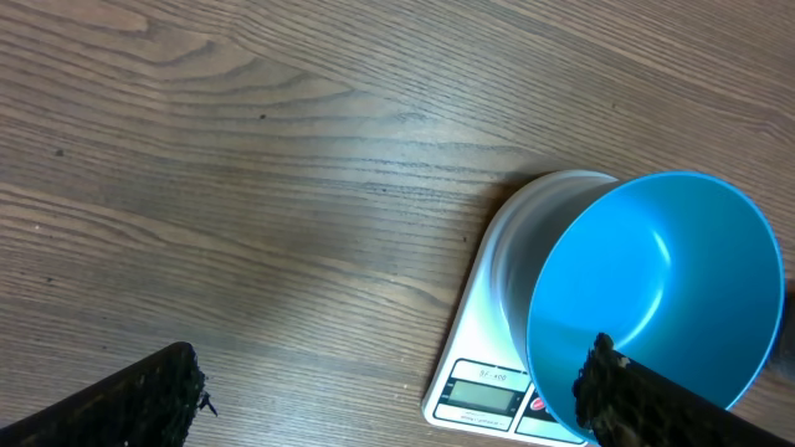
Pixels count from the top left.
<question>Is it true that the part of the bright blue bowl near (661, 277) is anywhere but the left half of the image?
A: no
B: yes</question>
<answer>B</answer>
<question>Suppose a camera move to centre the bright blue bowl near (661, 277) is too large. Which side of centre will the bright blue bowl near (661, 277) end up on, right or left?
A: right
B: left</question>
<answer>B</answer>
